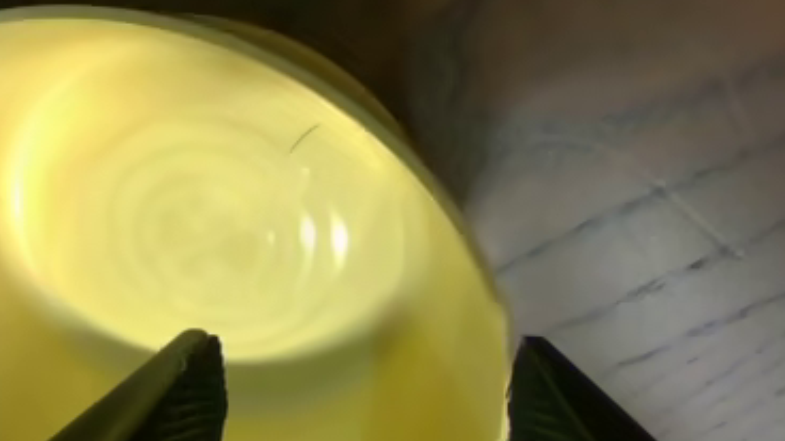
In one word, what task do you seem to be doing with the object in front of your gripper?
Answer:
Grasping
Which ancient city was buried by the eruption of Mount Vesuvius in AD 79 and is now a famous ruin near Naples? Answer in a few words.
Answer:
Pompeii, in Italy.
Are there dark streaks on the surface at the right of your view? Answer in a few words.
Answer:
Yes, several dark streaks.
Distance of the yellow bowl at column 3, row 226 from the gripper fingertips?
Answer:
around 89 mm
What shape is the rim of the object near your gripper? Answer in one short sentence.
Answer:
The rim is curved and rounded.
